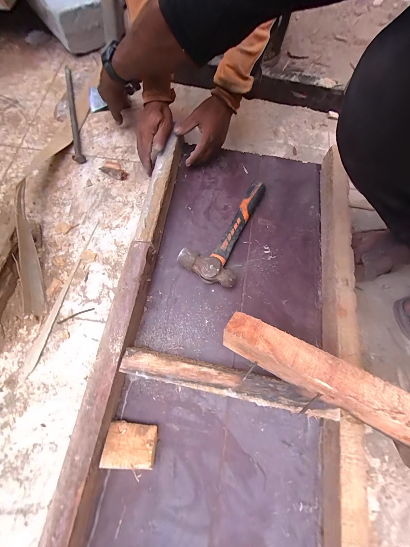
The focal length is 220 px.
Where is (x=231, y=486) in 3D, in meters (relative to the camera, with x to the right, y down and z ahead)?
(0.041, 0.330, 0.339)

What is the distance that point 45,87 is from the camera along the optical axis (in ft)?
2.024

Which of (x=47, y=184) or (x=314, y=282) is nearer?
(x=314, y=282)

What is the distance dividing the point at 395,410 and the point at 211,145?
514mm

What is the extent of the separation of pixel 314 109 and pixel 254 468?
835 millimetres

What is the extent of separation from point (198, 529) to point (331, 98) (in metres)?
0.938

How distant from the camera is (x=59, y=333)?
0.423m

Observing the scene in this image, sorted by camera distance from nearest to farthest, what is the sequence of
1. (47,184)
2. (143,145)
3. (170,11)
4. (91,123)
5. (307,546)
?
(170,11) < (307,546) < (143,145) < (47,184) < (91,123)

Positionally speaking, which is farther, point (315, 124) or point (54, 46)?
point (54, 46)

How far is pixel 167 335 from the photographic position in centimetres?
40.7

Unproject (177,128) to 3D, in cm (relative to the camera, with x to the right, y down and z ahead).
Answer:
(-5.8, -30.4, 45.9)

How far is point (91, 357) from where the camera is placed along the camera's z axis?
1.359 feet

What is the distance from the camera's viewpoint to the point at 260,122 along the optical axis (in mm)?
597

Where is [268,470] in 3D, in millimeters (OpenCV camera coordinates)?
(101, 311, 346)

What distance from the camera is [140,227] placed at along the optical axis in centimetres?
41.1

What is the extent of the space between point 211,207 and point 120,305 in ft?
0.933

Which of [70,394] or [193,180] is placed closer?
[70,394]

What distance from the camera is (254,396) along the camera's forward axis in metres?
0.328

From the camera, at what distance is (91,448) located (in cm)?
30.6

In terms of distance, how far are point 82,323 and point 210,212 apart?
0.352m

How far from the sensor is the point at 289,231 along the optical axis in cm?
48.0

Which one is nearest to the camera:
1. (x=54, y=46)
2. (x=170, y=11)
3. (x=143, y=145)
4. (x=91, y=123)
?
(x=170, y=11)

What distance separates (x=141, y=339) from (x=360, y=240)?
49.5cm
